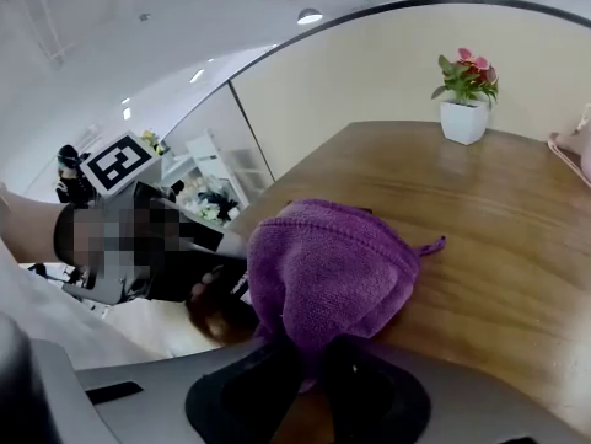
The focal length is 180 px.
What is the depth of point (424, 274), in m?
0.14
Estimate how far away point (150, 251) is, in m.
0.14
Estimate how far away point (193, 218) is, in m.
0.15
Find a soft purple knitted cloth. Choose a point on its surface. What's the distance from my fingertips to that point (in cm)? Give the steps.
Where the fingertips would meet: pixel (301, 329), depth: about 10.7 cm
Soft purple knitted cloth: pixel (332, 272), depth: about 9.6 cm
Ahead = object depth - fingertip depth = 9.6 - 10.7 = -1.1 cm
Right of the fingertips: about 1.7 cm
Down from the fingertips: about -3.7 cm
Total distance = sqrt(ahead^2 + right^2 + down^2) = sqrt((-1.1)^2 + 1.7^2 + (-3.7)^2) = 4.2 cm
